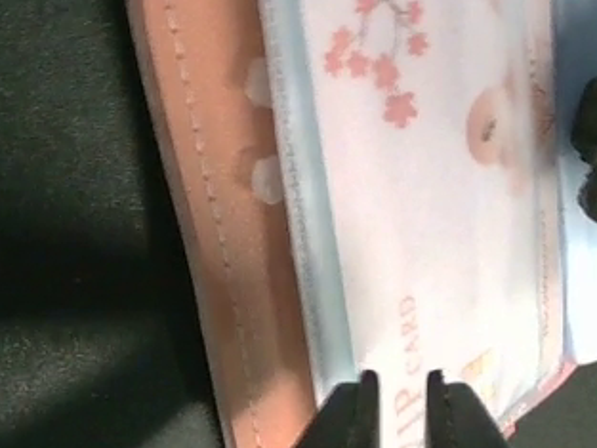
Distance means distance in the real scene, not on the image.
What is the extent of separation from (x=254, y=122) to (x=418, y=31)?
0.094 ft

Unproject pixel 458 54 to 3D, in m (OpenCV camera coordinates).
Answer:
(0.024, -0.026, 0.111)

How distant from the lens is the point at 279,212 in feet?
0.332

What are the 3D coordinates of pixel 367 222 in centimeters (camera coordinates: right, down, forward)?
(1.0, 0.0, 10.8)

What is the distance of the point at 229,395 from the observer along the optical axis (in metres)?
0.107

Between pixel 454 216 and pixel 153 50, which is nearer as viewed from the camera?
pixel 153 50

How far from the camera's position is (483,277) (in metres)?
0.128

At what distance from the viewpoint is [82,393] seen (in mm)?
96

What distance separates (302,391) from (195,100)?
0.046 meters

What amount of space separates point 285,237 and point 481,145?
38 millimetres

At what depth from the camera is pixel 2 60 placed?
0.082m

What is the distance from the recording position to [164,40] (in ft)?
0.285

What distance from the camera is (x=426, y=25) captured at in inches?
4.17

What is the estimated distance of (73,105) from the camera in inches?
3.43

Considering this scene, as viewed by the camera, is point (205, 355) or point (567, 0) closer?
point (205, 355)

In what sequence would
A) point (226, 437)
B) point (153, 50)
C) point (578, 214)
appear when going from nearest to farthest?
point (153, 50)
point (226, 437)
point (578, 214)

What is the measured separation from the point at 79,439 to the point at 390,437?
4.9 centimetres

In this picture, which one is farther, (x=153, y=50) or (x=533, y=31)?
(x=533, y=31)

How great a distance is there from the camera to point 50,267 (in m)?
0.090

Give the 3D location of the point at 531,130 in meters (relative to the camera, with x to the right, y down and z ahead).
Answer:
(0.041, -0.016, 0.127)

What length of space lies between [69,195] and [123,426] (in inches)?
1.23

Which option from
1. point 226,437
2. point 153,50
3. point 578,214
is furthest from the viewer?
point 578,214
